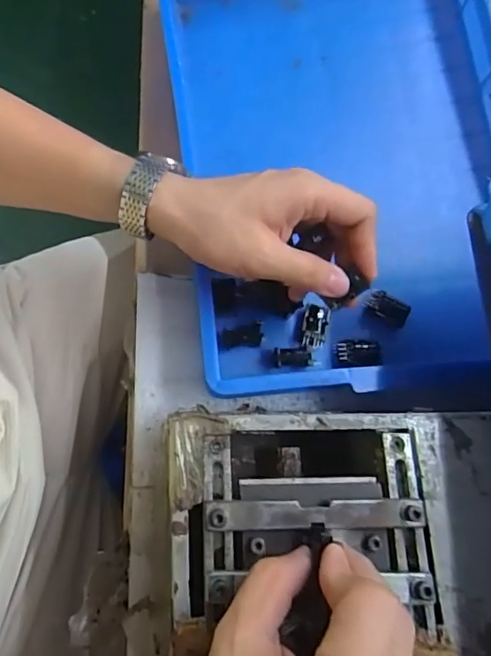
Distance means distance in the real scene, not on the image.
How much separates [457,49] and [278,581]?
455mm

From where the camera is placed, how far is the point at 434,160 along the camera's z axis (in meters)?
0.45

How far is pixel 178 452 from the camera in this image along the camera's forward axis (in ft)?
0.98

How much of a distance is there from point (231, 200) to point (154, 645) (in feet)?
0.94

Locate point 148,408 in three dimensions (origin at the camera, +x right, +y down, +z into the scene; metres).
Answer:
(-0.075, 0.059, 0.383)

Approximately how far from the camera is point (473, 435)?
0.32 metres

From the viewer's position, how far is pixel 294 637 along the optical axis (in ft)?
0.82

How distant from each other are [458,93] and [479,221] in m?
0.17

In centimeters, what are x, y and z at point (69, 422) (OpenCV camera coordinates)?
(-16.1, 8.4, 45.2)

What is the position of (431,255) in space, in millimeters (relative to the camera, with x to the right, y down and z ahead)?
(155, -63, 438)

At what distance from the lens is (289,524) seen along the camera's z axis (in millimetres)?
291

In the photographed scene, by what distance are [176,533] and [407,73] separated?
43.0 cm

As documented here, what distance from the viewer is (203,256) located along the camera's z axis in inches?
12.02

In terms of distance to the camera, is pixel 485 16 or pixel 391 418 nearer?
pixel 391 418

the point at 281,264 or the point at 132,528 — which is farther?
the point at 132,528

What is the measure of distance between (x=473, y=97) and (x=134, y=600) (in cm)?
48.0

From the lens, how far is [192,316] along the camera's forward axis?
0.40 m

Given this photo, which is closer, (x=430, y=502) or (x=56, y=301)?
(x=430, y=502)

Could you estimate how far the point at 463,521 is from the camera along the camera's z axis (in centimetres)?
31.1

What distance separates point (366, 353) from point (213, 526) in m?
0.18

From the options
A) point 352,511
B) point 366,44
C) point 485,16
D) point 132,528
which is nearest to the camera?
point 352,511

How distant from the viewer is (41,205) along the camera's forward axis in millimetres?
346

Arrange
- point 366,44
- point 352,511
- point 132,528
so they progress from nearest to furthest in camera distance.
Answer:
point 352,511 < point 132,528 < point 366,44
